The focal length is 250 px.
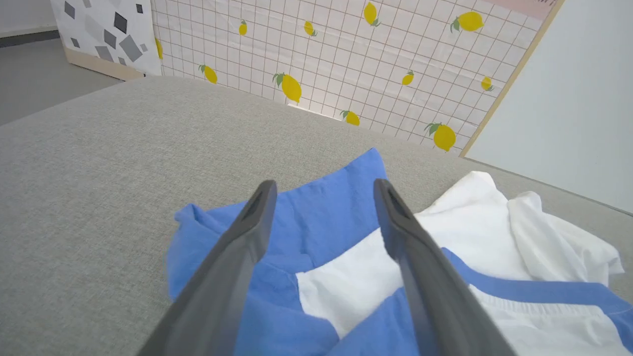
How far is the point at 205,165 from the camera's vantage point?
0.25 m

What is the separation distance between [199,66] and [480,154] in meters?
1.25

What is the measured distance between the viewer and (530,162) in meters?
1.03

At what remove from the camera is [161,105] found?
1.092 feet

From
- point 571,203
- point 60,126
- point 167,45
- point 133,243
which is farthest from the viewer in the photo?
point 167,45

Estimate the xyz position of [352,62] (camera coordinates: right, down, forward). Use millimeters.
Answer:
(123, -395, 816)

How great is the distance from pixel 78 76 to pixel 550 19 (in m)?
1.78

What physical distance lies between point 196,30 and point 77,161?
2.870 feet

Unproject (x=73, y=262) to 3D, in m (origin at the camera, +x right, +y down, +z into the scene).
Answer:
(-0.163, 0.057, 0.157)

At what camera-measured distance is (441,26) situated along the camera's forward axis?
2.297ft

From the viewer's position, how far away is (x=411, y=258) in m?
0.07

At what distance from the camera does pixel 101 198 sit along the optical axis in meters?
0.20

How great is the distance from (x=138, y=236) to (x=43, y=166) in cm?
13.4

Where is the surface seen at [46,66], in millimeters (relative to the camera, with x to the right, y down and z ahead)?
(-1279, -526, 1057)

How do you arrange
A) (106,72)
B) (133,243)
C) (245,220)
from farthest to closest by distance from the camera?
(106,72) > (133,243) > (245,220)

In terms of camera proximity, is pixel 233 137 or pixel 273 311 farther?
pixel 233 137

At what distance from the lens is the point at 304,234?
0.21m

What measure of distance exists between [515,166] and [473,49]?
2.032 feet

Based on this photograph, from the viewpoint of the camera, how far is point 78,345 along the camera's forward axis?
0.13m

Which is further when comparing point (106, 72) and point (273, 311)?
point (106, 72)

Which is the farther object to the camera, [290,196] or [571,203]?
[571,203]

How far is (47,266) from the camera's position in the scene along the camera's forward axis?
0.15 m

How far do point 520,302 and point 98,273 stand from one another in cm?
31.7
